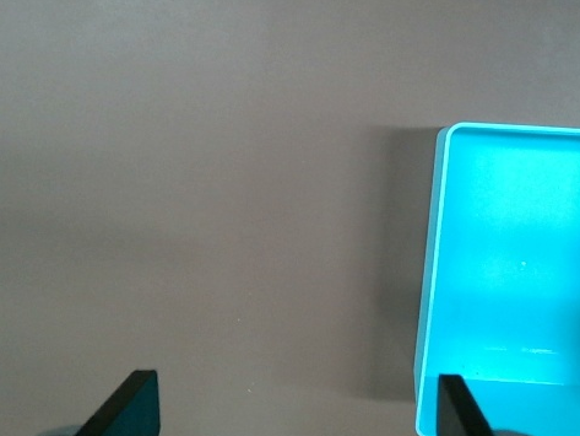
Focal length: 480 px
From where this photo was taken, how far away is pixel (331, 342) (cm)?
about 56.8 cm
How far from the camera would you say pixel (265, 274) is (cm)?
about 55.8 cm
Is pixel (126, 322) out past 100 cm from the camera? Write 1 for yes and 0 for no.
0
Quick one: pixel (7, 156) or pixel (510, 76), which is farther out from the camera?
pixel (7, 156)
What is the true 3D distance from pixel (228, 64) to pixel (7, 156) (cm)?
about 27.6 cm
